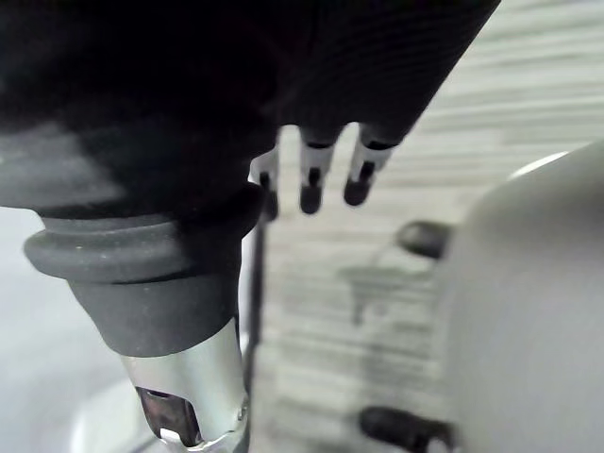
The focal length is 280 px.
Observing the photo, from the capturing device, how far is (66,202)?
5.0 cm

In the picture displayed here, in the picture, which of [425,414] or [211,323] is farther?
[425,414]

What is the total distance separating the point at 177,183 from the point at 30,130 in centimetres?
2.2

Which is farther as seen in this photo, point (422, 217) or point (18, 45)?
point (422, 217)

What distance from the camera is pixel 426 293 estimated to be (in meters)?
0.541

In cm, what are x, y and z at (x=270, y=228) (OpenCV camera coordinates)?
(-5.8, -2.3, 69.4)

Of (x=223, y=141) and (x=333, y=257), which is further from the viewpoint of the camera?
(x=333, y=257)

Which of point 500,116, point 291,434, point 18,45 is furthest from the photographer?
point 291,434

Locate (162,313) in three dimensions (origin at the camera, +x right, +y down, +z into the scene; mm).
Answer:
(-32, 18, 70)

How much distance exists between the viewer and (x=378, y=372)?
57.9 cm

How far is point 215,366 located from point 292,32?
0.290 ft

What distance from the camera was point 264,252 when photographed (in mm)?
699

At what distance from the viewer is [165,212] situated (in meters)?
0.057

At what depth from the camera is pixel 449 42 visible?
6.6cm

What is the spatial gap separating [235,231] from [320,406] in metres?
0.678

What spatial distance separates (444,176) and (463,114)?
113mm

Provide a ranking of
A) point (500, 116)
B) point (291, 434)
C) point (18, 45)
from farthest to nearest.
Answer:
point (291, 434) > point (500, 116) > point (18, 45)

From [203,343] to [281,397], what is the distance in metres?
0.685

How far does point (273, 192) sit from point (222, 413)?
0.099 metres

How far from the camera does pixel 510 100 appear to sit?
0.490 meters

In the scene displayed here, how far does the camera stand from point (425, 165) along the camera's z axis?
542 mm

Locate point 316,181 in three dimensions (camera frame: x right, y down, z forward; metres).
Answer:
(0.013, -0.033, 0.167)

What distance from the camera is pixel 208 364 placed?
3.38 inches
